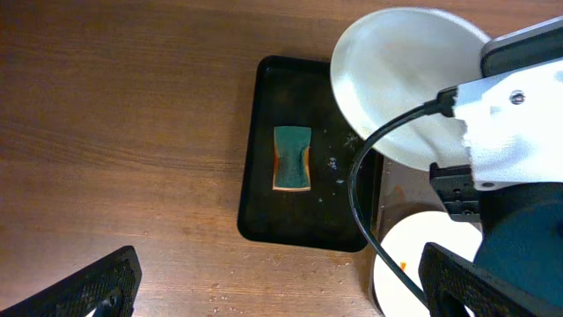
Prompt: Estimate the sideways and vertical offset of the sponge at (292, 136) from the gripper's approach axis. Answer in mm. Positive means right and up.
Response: [14, -85]

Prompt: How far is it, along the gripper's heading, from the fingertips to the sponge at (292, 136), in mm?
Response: 325

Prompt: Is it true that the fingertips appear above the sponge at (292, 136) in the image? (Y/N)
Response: N

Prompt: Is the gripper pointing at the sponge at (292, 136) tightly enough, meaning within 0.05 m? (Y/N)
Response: N

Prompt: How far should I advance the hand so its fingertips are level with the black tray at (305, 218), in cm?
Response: 28.3

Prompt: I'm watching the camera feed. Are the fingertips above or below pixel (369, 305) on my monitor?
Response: above

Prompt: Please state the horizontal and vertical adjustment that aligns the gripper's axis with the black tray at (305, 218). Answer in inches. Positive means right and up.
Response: [1.4, -8.0]

